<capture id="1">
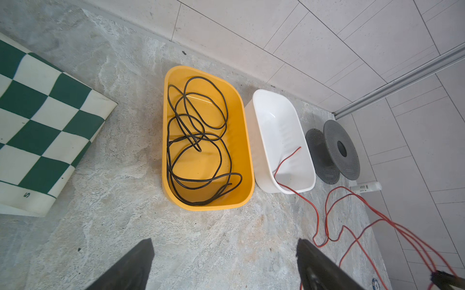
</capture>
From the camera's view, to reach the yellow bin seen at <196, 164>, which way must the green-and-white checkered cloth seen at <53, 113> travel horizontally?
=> right
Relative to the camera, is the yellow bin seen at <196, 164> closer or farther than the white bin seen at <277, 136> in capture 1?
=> closer
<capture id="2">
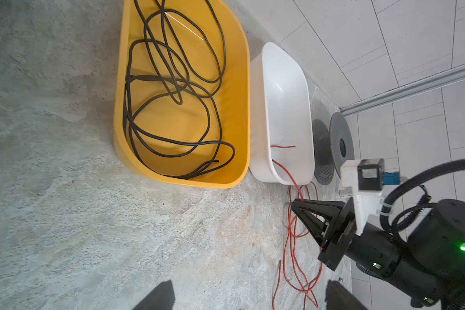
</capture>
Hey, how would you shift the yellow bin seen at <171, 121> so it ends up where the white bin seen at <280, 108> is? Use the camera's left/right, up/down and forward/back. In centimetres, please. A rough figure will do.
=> right 18 cm, up 9 cm and forward 21 cm
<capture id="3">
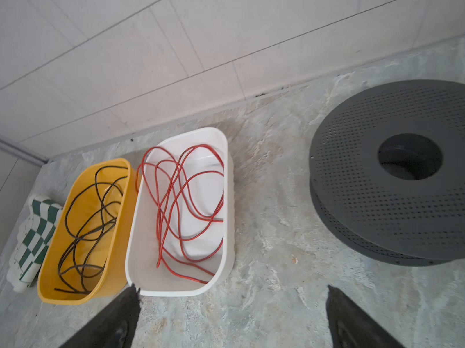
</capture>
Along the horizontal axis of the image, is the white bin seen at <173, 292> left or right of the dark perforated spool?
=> left
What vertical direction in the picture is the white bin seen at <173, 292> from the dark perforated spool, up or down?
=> down
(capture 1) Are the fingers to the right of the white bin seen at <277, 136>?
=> no
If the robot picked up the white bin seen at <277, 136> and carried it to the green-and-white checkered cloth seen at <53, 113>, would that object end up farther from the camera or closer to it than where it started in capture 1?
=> closer
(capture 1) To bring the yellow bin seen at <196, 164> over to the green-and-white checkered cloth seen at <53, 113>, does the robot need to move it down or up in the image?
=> up
